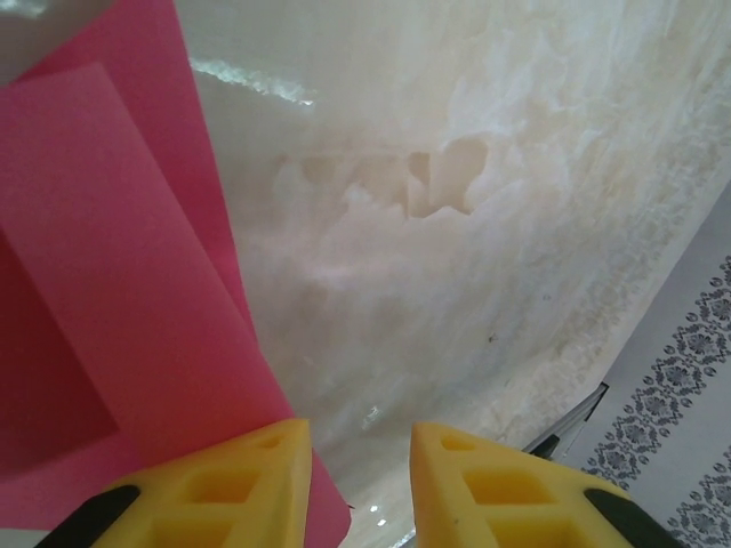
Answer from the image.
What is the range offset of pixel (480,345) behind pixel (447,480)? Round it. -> 0.17 m
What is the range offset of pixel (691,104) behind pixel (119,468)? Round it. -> 0.18 m
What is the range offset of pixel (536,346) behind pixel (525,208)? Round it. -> 0.12 m
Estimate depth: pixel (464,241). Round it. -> 0.17 m
